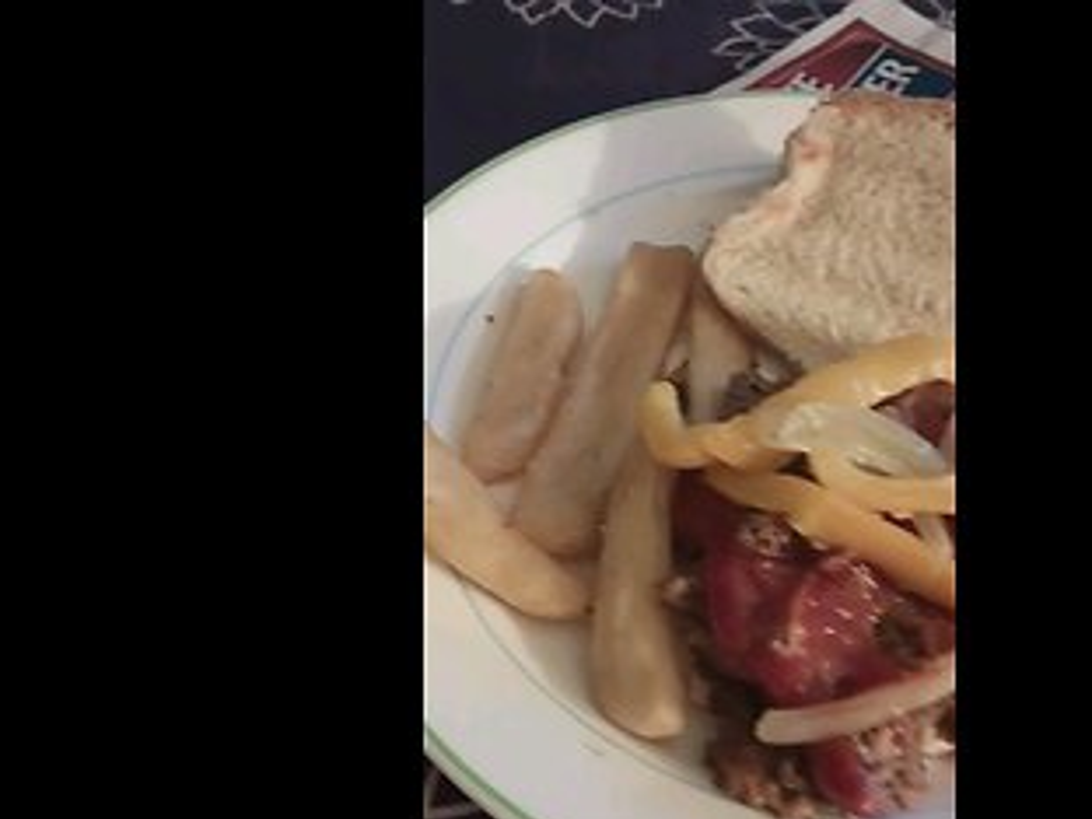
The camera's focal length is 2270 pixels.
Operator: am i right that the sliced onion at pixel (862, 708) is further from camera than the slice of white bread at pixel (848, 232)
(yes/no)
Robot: No
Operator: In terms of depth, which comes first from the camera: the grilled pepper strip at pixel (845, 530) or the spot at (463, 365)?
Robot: The grilled pepper strip at pixel (845, 530)
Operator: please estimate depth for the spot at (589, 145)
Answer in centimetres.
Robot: About 75.4 cm
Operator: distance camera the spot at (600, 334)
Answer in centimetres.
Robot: About 70.5 cm
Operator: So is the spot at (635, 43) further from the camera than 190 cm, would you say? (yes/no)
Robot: No
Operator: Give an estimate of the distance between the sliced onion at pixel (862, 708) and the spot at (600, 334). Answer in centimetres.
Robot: About 16.7 cm
